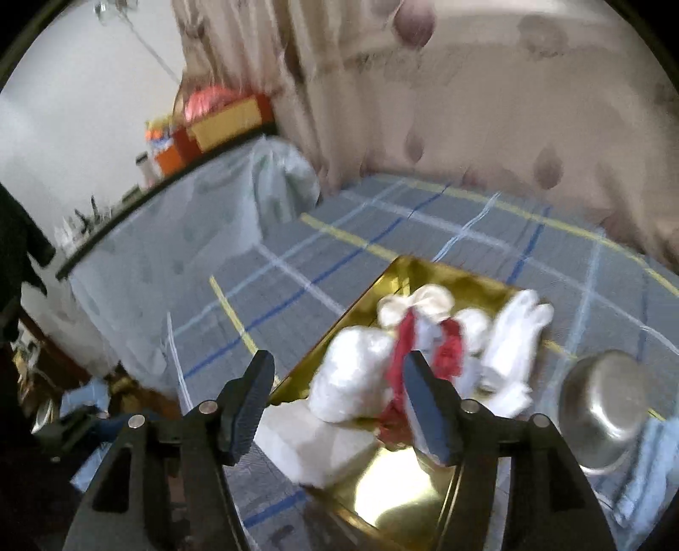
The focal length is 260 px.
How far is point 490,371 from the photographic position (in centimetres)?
16.2

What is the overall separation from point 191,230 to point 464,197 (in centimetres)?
78.0

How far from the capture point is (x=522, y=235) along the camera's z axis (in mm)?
314

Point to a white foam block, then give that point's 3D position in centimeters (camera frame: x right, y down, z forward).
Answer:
(306, 441), at (-2.2, 10.4, 15.5)

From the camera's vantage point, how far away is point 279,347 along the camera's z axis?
0.291 meters

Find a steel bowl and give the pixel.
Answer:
(603, 407)

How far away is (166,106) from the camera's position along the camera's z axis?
731 mm

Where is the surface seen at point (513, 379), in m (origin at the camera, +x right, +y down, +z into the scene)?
(0.126, 0.066, 0.150)

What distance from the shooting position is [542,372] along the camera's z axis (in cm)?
18.3

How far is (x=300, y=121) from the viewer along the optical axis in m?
0.552

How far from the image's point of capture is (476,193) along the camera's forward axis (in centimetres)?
42.1

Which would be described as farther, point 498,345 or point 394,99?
point 394,99

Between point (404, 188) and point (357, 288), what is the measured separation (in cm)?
29.3

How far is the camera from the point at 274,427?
0.158m

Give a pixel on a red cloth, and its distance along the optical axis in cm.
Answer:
[450, 352], 17.4 cm

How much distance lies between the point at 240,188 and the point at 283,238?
456 mm

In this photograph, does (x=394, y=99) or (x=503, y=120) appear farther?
(x=394, y=99)

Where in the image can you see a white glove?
(514,348)

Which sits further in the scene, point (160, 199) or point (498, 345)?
point (160, 199)

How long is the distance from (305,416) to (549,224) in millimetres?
429

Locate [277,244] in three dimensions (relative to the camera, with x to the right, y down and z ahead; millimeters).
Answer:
(-112, -79, 469)

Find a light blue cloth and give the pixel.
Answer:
(645,475)
